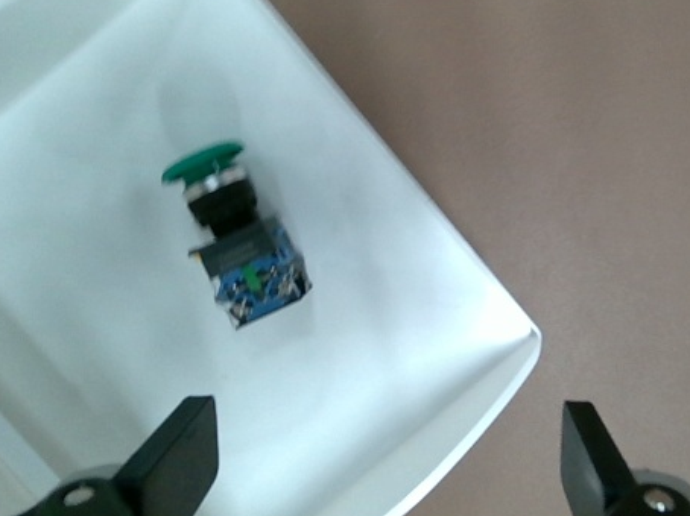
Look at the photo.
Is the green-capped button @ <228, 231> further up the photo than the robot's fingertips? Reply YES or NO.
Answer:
YES
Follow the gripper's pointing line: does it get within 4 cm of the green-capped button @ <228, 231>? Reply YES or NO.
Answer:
NO
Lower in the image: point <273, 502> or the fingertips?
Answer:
point <273, 502>
